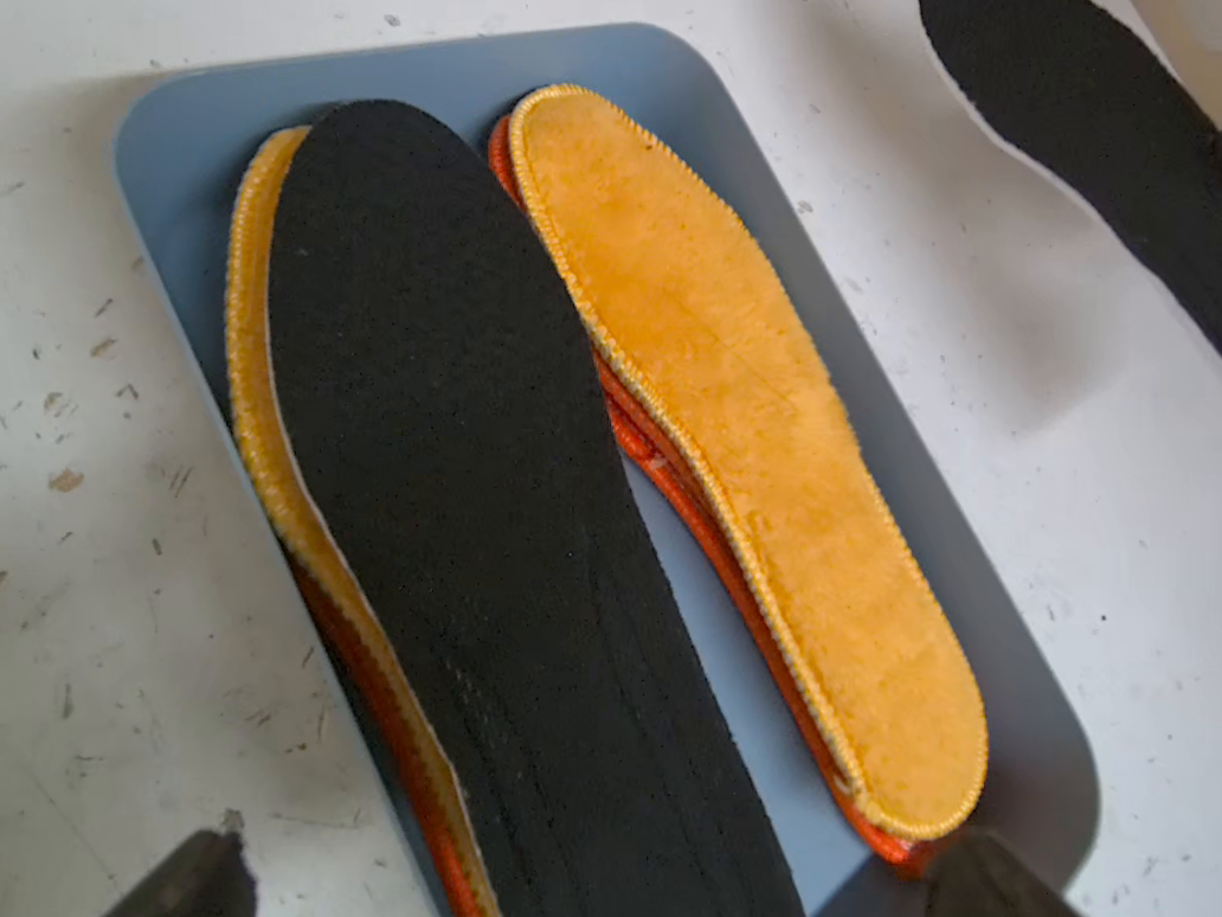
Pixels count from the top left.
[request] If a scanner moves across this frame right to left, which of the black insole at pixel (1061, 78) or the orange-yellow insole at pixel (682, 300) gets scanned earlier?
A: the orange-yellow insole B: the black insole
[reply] B
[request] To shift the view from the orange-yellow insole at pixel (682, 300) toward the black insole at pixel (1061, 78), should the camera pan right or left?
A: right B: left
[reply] A
